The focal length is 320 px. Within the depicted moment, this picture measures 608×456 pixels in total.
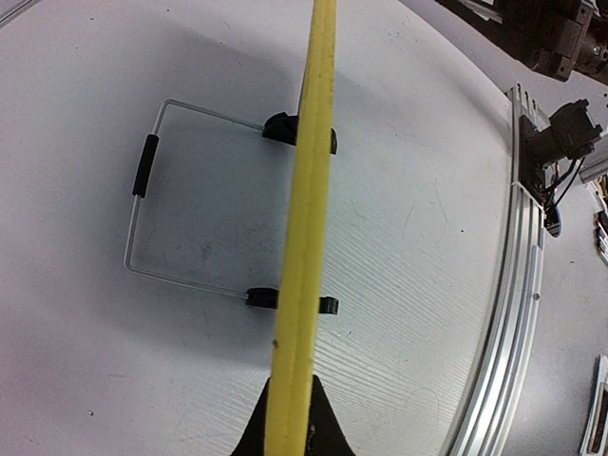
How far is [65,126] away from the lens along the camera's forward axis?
233 millimetres

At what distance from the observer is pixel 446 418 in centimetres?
27.7

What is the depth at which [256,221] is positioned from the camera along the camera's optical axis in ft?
0.894

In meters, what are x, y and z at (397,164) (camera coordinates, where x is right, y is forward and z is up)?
(0.117, 0.356, 0.066)

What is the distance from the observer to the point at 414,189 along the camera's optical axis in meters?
0.353

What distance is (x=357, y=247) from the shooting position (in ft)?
0.987

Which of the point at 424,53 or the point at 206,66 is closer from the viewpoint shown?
the point at 206,66

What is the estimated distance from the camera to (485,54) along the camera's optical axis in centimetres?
55.5

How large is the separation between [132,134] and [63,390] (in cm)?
22.0

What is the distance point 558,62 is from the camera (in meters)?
0.155

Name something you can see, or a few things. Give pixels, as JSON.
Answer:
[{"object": "thin wire stand", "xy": [145, 167]}]

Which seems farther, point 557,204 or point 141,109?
point 557,204

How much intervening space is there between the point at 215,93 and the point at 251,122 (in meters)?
0.048

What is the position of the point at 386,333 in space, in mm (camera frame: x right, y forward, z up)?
(85, 283, -105)

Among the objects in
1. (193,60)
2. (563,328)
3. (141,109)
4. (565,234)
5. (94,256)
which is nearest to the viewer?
(94,256)

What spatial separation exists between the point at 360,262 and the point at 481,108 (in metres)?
0.413

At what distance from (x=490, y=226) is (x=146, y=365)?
434 millimetres

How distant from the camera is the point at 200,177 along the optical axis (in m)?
0.267
